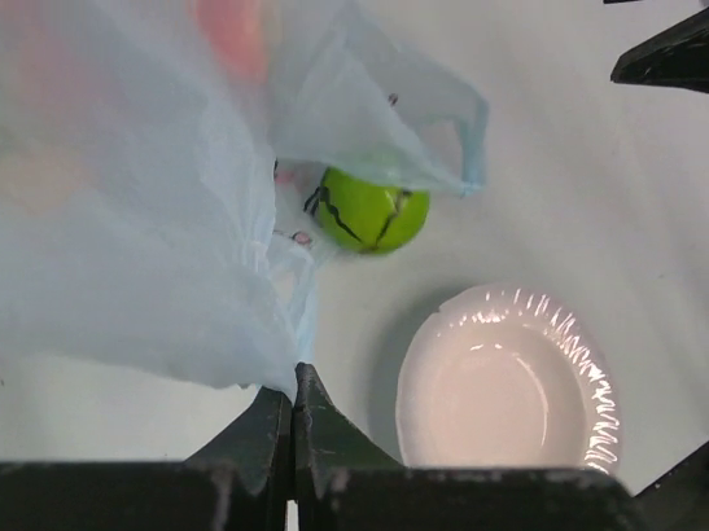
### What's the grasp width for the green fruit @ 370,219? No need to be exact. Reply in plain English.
Roughly 5 centimeters.

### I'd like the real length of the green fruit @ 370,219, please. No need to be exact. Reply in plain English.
Roughly 9 centimeters.

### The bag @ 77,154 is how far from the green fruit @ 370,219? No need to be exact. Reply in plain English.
Somewhere around 21 centimeters.

